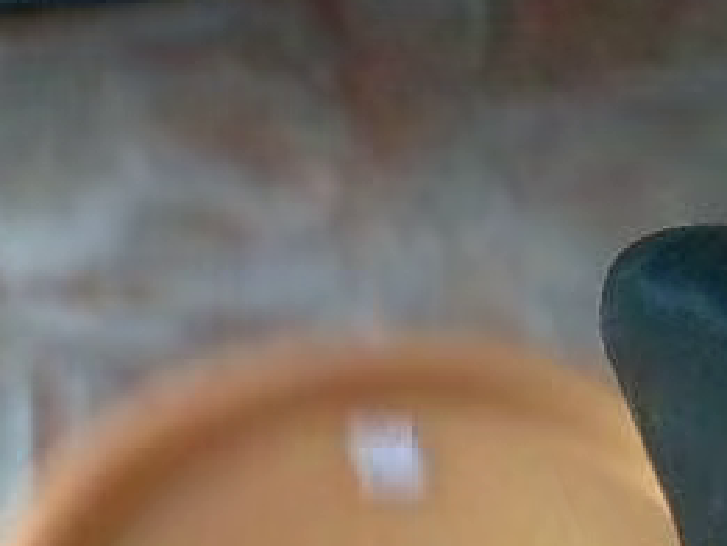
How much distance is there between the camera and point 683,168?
406 millimetres

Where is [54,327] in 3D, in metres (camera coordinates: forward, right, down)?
(0.347, -0.097, 0.017)

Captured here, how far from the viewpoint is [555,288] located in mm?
342

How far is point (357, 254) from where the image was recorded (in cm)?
37.0

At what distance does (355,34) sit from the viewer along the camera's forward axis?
0.57m

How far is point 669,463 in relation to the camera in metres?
0.10

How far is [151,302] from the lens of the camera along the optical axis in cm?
35.6

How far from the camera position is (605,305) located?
10.7 cm

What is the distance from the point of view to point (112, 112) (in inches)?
19.68

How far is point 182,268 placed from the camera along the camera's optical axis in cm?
37.3

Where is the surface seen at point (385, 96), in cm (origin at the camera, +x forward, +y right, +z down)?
(49.6, 0.8, -7.7)
